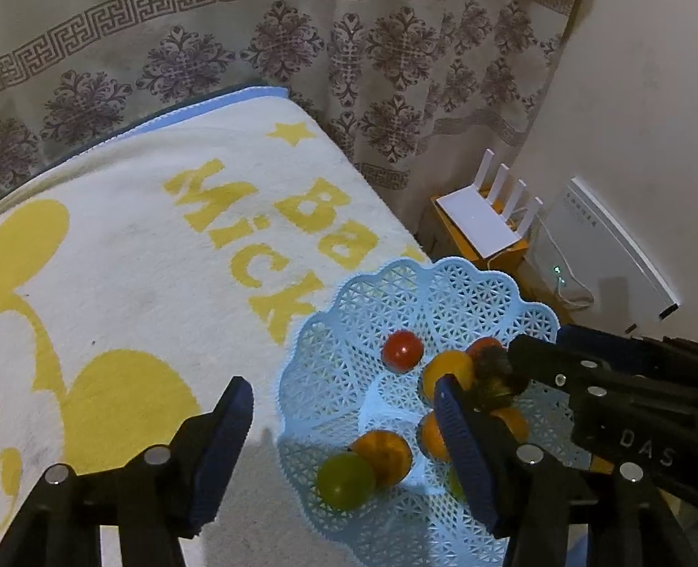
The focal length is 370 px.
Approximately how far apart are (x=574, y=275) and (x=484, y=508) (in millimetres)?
1007

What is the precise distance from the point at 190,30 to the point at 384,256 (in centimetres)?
40.2

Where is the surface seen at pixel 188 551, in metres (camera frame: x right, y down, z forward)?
(-0.112, 0.189, 0.188)

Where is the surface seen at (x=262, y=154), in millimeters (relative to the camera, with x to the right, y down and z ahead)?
(-92, -137, 366)

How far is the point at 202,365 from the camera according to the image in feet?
0.848

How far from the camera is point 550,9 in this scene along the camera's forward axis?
0.526 m

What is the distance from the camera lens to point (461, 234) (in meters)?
0.952

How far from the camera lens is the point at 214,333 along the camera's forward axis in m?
0.272

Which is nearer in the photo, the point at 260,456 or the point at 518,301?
the point at 260,456

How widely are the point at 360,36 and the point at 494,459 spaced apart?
0.497m

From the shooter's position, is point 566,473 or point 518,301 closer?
point 566,473

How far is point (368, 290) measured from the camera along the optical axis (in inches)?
9.79

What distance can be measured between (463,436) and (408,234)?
0.872 ft

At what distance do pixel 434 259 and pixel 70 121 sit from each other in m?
0.984

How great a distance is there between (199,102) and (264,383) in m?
0.420

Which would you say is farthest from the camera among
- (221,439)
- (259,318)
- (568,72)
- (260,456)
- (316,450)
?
(568,72)

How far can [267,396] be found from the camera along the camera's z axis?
24.9cm

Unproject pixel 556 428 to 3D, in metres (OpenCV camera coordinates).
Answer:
(0.150, 0.104, 0.219)

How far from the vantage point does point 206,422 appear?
0.088 m

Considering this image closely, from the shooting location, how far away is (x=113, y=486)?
0.063m

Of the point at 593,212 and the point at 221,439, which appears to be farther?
the point at 593,212

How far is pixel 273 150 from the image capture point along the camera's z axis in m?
0.371

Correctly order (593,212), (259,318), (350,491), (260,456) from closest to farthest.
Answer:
1. (350,491)
2. (260,456)
3. (259,318)
4. (593,212)
